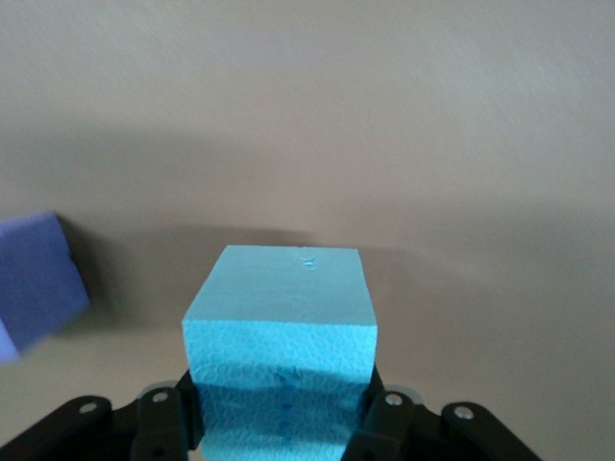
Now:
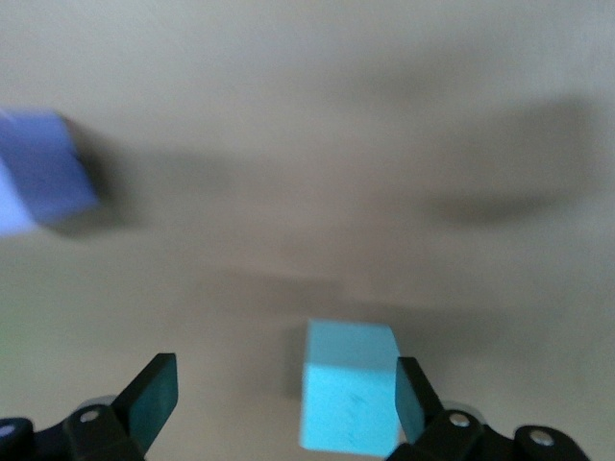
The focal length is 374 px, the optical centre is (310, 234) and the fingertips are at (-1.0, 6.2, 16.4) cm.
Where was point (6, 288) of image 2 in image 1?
out of view
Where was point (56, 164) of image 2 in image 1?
[48, 273]
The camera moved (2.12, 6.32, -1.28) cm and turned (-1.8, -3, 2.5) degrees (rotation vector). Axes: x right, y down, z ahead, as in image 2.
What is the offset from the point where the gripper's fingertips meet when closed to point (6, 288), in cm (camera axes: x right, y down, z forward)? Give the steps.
Same point in image 1: out of view, so can't triangulate
Depth ≈ 28.0 cm
Right of the camera ≈ -23.1 cm
Down from the camera ≈ 4.1 cm
Offset = (right, down, depth) − fingertips = (-23.1, 4.1, 28.0) − (-1.0, 6.2, 16.4) = (-22.1, -2.1, 11.6) cm
Is that point where the fingertips would close? no
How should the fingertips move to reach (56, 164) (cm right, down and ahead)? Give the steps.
Same point in image 1: (48, 273)
Lens distortion: small
Without the rotation = (48, 273) rotated by (1.8, 3, -2.5) degrees = (79, 271)
Disparity in y = 271 − 164 = 107 px
Pixels from centre = 271 − 234 = 37 px
Depth = (focal length × move down − pixels from centre × move ahead) / disparity = (374 × 6.32 − 37 × (-1.28)) / 107 = (2363.68 − (-47.36)) / 107 = 2411.04 / 107 = 22.5 cm
Right of the camera ≈ -15.5 cm
Down from the camera ≈ -4.3 cm
Offset = (right, down, depth) − fingertips = (-15.5, -4.3, 22.5) − (-1.0, 6.2, 16.4) = (-14.5, -10.5, 6.1) cm
Is that point where the fingertips would close? no
